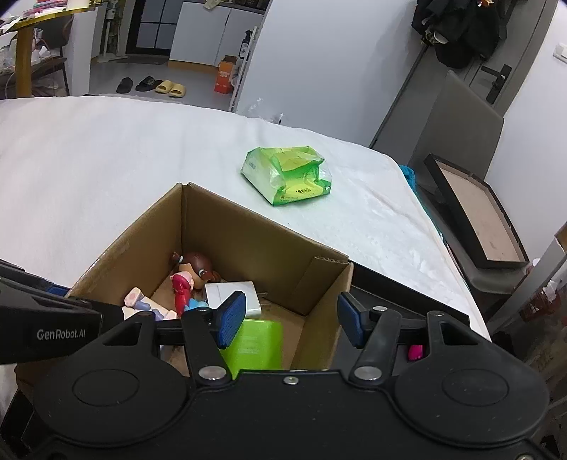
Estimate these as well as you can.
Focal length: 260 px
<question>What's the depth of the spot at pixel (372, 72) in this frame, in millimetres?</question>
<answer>1250 mm</answer>
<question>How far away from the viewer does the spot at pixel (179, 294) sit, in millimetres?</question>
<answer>190 mm</answer>
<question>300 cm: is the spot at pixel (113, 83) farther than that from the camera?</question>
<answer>no</answer>
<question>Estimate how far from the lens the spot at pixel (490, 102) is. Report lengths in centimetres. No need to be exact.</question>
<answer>75 cm</answer>
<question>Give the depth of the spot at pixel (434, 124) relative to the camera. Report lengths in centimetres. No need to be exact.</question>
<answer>66 cm</answer>
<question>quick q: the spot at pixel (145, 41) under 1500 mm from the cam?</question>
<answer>no</answer>
